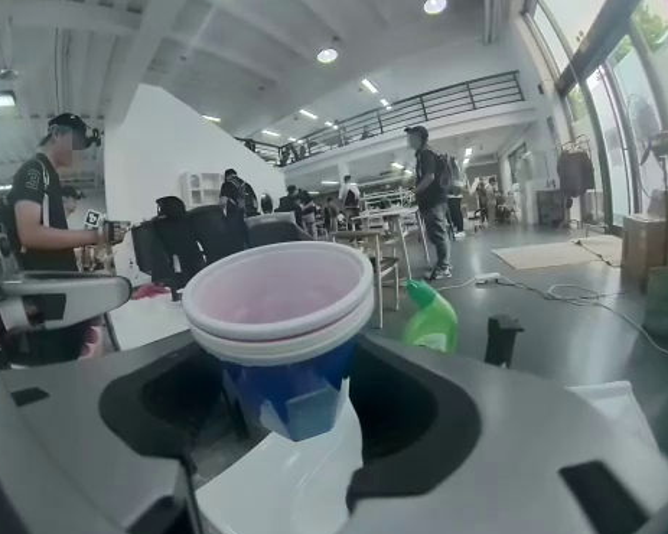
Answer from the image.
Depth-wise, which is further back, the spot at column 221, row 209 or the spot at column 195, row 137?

The spot at column 195, row 137.

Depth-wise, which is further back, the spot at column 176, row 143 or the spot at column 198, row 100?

The spot at column 198, row 100.

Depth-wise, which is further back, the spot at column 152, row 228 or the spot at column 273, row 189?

The spot at column 273, row 189.

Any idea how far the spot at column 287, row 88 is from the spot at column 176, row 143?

~4.88 m.

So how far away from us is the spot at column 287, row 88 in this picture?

~5.47 m.

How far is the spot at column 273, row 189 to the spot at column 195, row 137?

~2.09 m.

